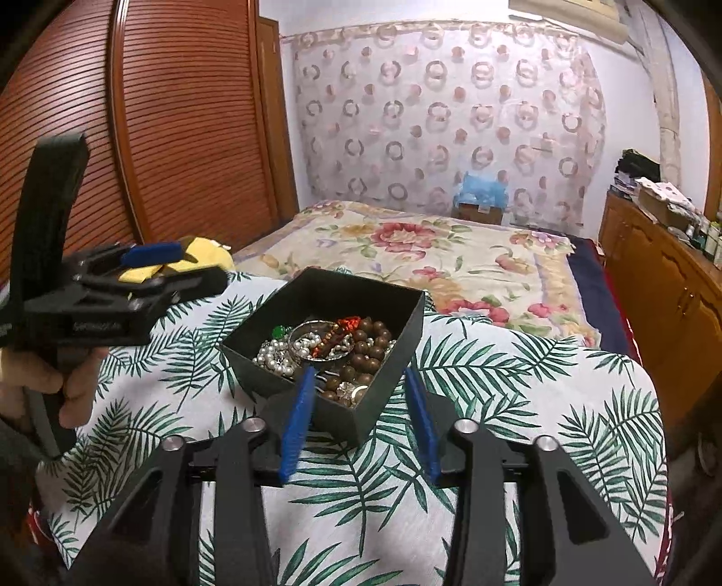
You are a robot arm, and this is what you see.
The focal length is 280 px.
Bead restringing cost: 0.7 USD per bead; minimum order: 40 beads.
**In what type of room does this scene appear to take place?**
A bedroom

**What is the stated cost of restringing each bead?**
0.7 USD per bead

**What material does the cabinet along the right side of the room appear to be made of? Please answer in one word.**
Wood

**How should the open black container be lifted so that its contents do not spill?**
Keep it level and upright.

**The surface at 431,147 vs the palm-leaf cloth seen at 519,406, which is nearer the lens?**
the palm-leaf cloth seen at 519,406

